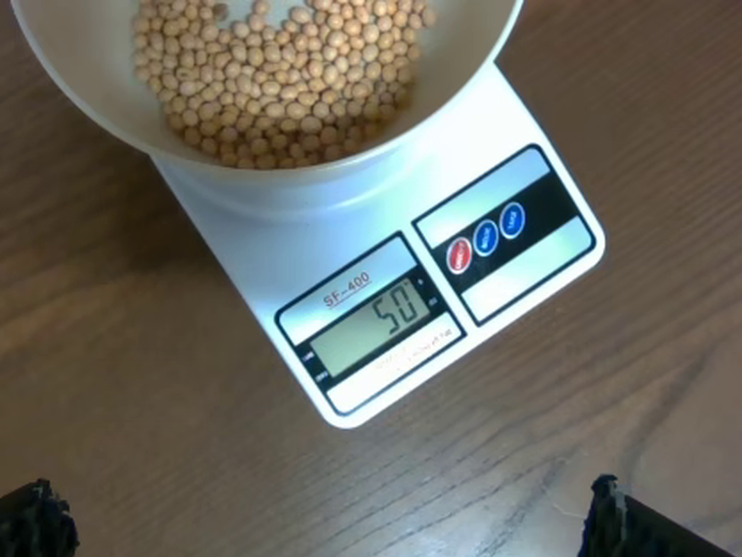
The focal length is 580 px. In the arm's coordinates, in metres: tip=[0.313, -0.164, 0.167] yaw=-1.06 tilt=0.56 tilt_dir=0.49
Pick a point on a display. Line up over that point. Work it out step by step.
Display: at (395, 310)
Going straight down, the gripper lands at: (325, 434)
Offset right in the picture ≈ 0.031 m
Offset up in the picture ≈ 0.055 m
Picture right, in the arm's axes = (cos(yaw), sin(yaw)) = (cos(-1.06), sin(-1.06)) = (0.489, -0.872)
Picture up, in the arm's axes = (-sin(yaw), cos(yaw)) = (0.872, 0.489)
Move = offset right * picture right + offset up * picture up = 0.031 * (0.489, -0.872) + 0.055 * (0.872, 0.489) = (0.063, 0.000) m
Goal = tip + move = (0.313, -0.164) + (0.063, 0.000) = (0.376, -0.164) m
Distance to move = sqrt(0.063^2 + 0.000^2) = 0.063 m
Lined up already (within 0.02 m)? 0.063 >= 0.02, so no
